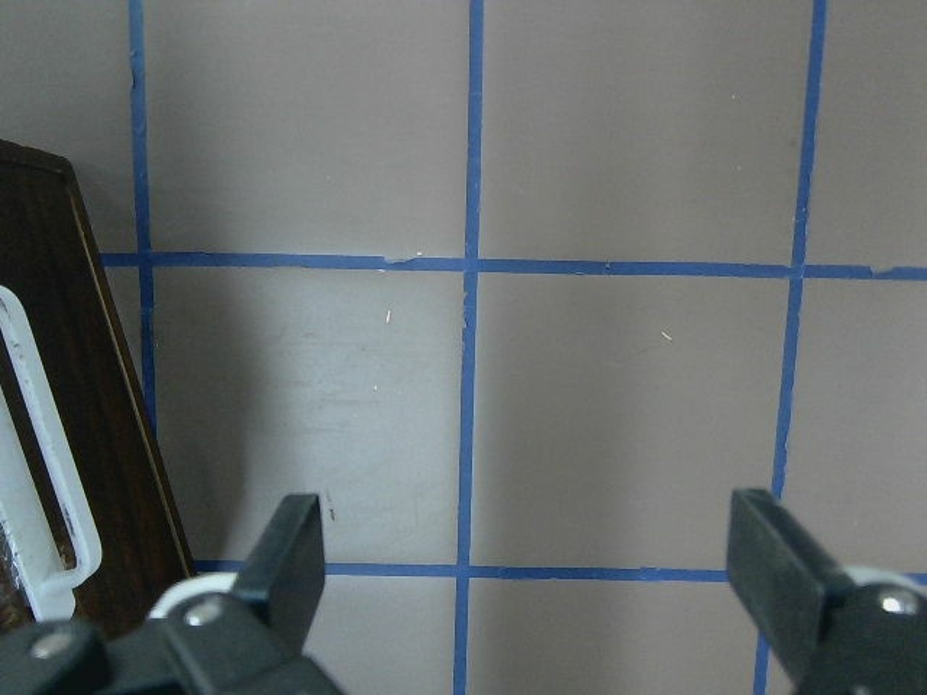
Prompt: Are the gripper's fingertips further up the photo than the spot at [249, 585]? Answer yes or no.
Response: Yes.

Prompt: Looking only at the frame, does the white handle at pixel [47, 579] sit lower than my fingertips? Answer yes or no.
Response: Yes.

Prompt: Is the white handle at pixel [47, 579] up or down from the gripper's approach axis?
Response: Move down.

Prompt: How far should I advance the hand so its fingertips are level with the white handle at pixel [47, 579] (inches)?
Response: I'd say 6.4in.

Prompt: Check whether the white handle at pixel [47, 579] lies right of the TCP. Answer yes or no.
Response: no

